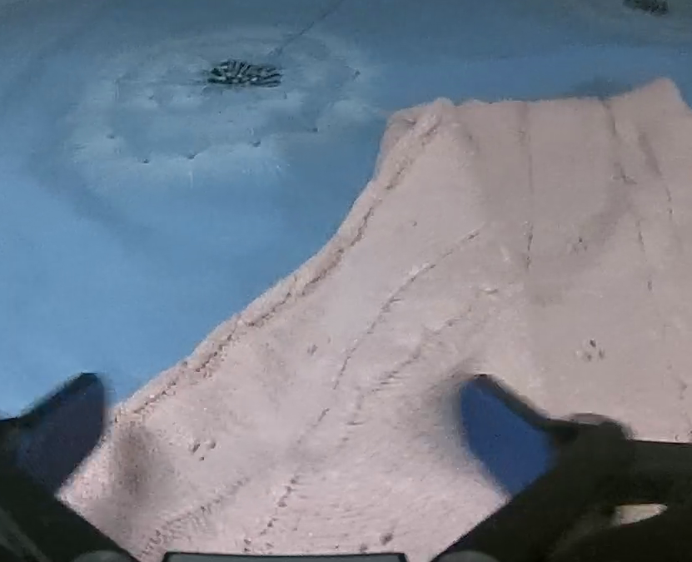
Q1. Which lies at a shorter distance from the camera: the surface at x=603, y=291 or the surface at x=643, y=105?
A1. The surface at x=603, y=291.

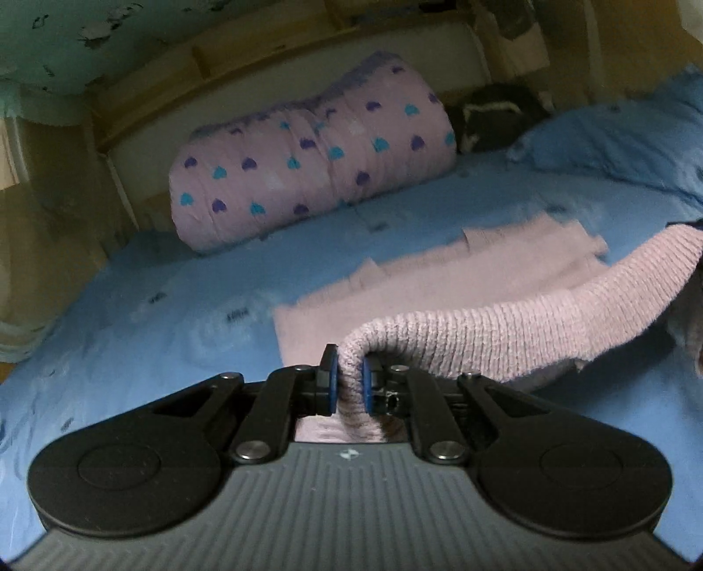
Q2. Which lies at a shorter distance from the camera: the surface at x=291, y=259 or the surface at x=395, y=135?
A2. The surface at x=291, y=259.

